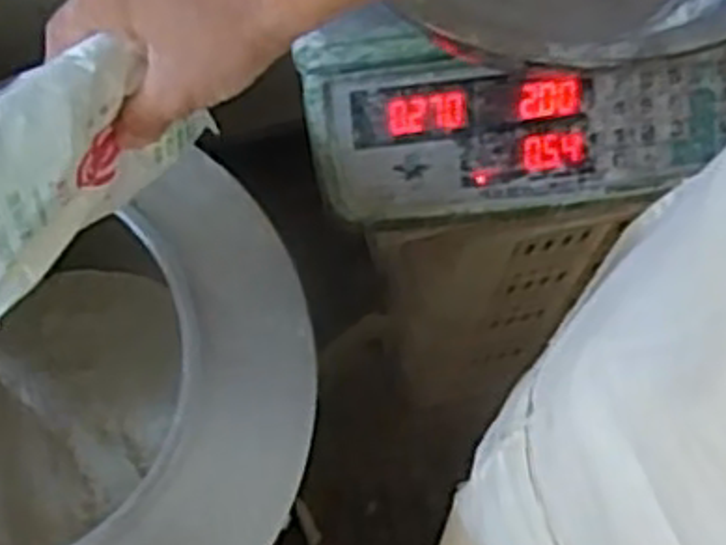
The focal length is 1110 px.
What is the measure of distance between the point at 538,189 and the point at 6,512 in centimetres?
42.8

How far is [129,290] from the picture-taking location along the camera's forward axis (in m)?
0.846

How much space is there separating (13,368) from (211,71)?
0.221m

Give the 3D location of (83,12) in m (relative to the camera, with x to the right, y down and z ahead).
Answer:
(-0.118, -0.109, 0.465)

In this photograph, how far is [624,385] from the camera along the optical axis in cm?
36.1

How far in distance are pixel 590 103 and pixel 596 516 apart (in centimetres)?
39.7

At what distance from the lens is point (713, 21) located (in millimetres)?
603

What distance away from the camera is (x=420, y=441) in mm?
1340

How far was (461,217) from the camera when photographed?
760 millimetres

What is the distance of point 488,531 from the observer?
0.581m

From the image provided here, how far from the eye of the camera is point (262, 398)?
586mm

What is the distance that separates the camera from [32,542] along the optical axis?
0.749 m

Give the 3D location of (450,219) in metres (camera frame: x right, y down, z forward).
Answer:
(0.058, -0.035, 0.760)

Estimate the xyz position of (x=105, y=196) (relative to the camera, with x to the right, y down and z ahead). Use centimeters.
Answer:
(-12.4, -3.6, 52.4)

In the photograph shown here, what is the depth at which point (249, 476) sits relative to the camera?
22.44 inches
